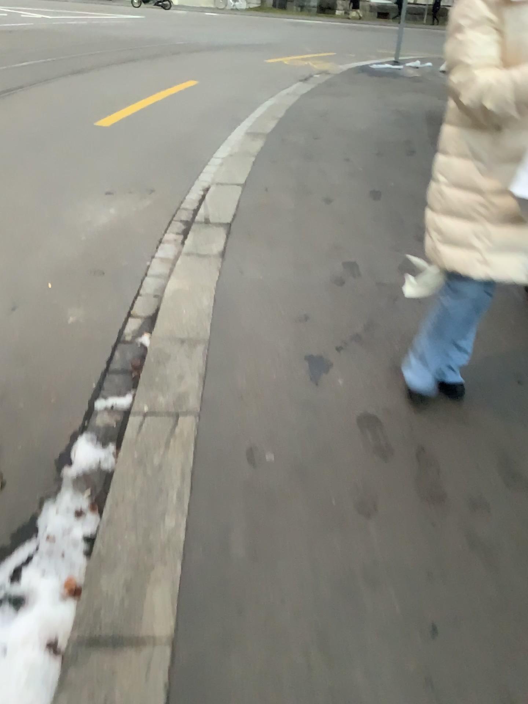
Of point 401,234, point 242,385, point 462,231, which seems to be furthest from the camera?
point 401,234

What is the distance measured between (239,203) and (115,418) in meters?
2.33

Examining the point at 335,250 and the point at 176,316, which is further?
the point at 335,250

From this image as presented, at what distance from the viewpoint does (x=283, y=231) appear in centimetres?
359

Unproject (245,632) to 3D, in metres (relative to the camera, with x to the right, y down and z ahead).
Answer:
(-0.04, 0.67, 1.36)

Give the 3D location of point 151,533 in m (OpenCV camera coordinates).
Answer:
(-0.31, 0.52, 1.60)

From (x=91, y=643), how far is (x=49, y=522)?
476mm

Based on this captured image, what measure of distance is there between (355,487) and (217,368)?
2.48 ft

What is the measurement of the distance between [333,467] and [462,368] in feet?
2.67

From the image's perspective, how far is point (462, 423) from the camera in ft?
6.70

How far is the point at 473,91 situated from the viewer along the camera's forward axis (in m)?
1.49

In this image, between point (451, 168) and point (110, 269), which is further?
point (110, 269)

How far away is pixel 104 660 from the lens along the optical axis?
130 centimetres

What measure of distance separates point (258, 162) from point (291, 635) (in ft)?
13.9

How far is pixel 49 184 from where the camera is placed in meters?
4.27

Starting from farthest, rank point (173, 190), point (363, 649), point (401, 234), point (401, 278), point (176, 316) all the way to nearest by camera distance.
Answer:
point (173, 190)
point (401, 234)
point (401, 278)
point (176, 316)
point (363, 649)

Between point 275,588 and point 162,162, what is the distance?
13.5ft

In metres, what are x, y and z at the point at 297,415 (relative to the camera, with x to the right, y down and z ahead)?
(0.12, 0.25, 2.03)

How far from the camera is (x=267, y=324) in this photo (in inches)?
101

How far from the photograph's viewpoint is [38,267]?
3.16m

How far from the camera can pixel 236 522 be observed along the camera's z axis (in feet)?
5.34

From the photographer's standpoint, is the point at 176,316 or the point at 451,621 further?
the point at 176,316

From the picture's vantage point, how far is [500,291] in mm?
2502
